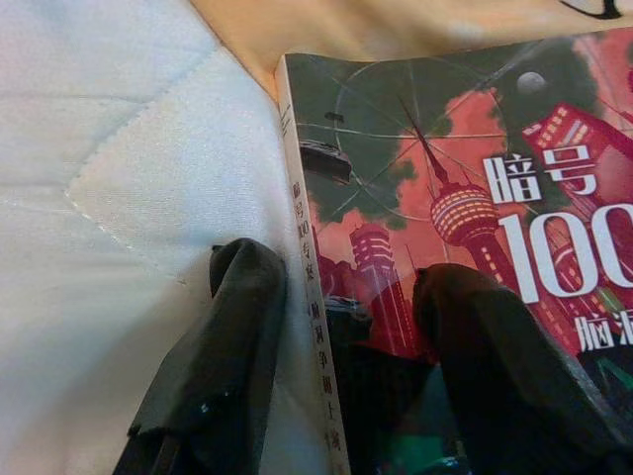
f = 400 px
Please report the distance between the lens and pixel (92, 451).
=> Pixel (92, 451) sits about 8.3 centimeters away.
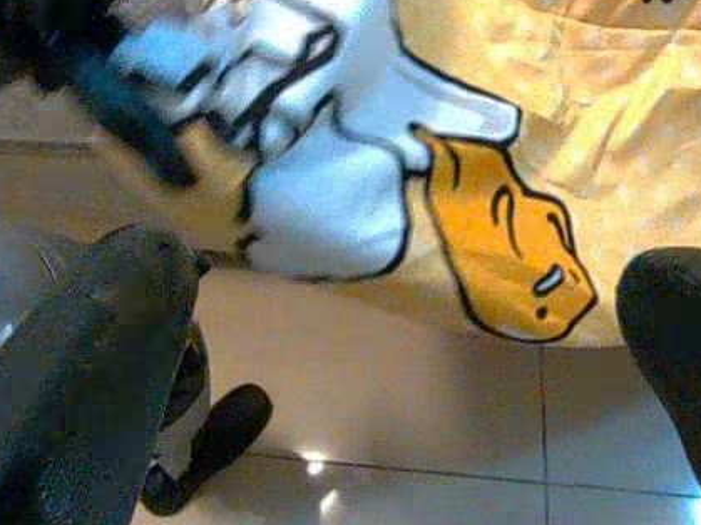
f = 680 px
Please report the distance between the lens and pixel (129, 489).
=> Pixel (129, 489) sits about 8.3 centimeters away.
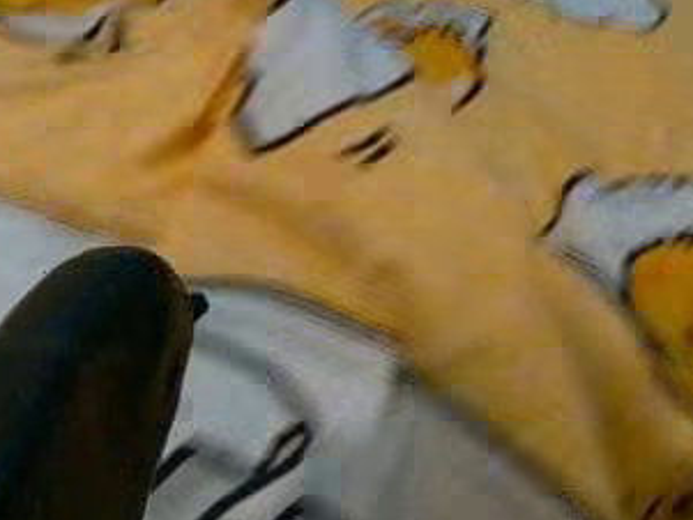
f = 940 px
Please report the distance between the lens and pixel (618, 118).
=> Pixel (618, 118) sits about 55.5 centimeters away.
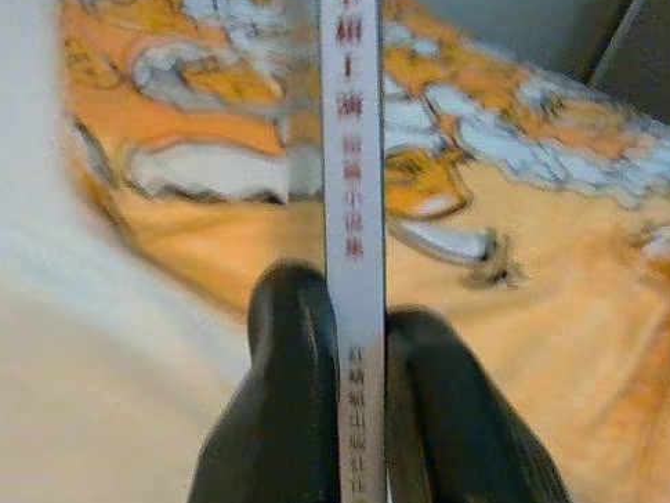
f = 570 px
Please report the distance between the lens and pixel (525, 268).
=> Pixel (525, 268) sits about 34.2 centimeters away.
